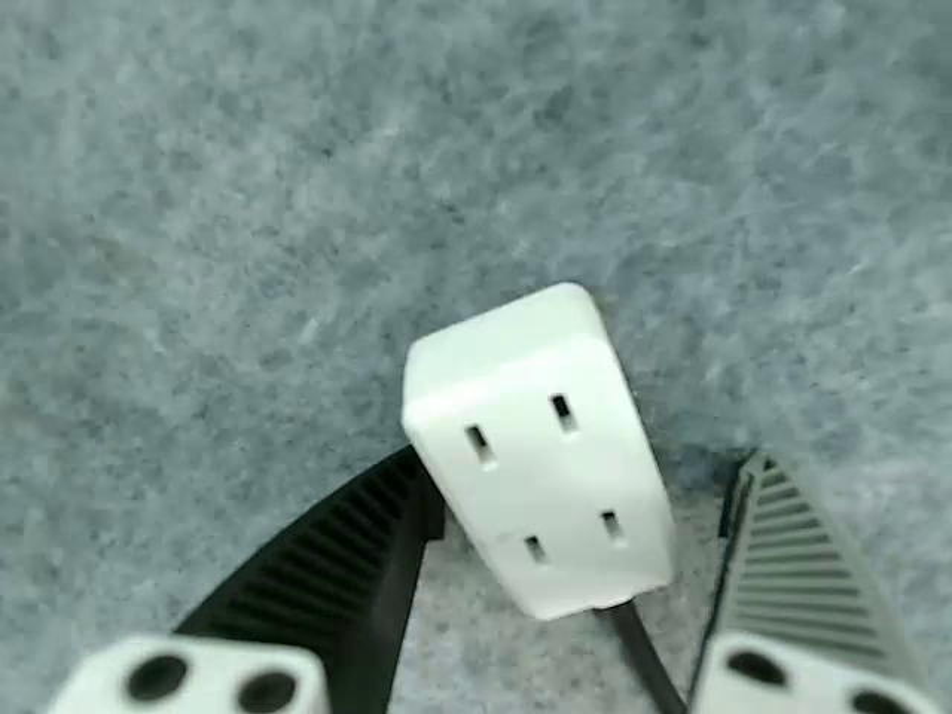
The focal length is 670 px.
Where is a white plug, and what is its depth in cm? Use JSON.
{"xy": [524, 424], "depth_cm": 9.2}
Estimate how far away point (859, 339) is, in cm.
10.5
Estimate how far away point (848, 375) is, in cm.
10.8
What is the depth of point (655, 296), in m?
0.103
